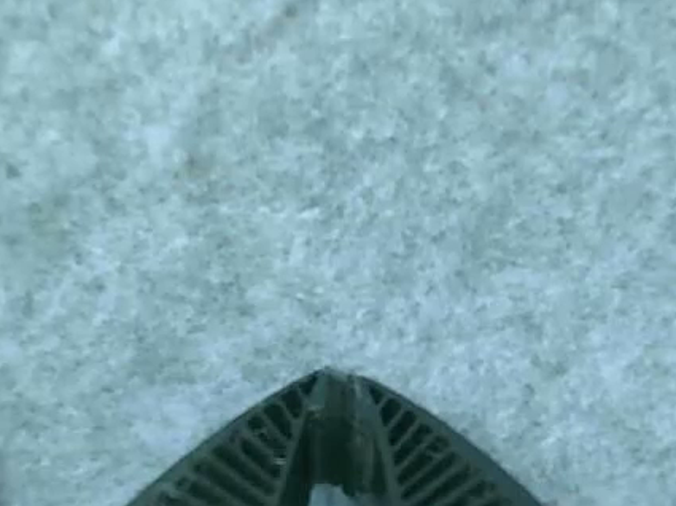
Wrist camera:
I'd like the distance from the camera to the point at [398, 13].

The camera is 0.113 m from the point at [398, 13].

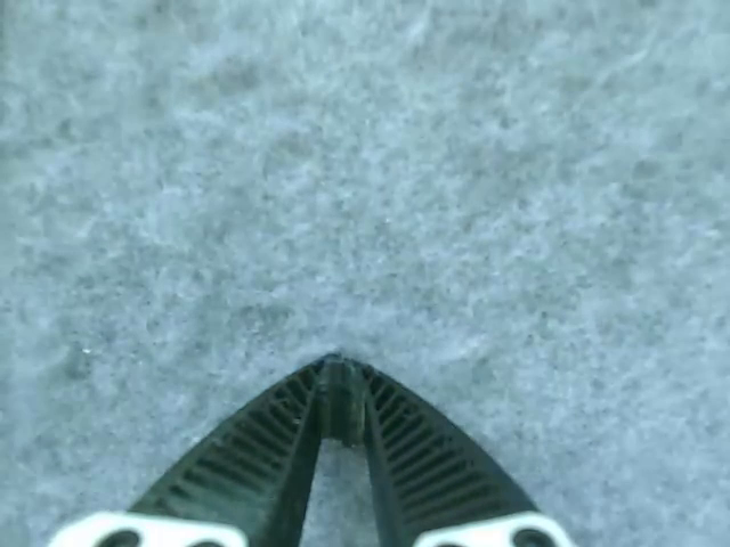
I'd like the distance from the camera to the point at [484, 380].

The camera is 0.116 m from the point at [484, 380].

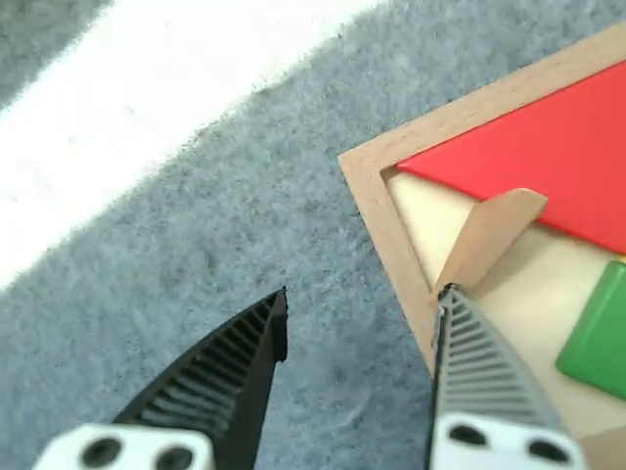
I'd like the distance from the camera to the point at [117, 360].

The camera is 0.172 m from the point at [117, 360].

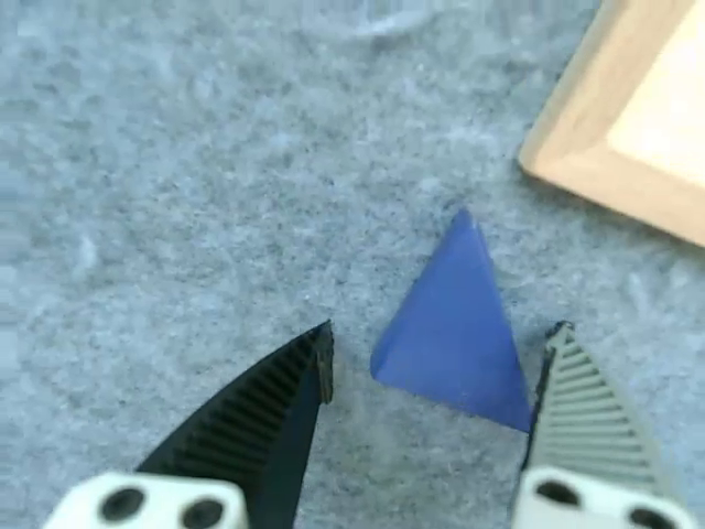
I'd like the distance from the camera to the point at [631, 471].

The camera is 0.078 m from the point at [631, 471].

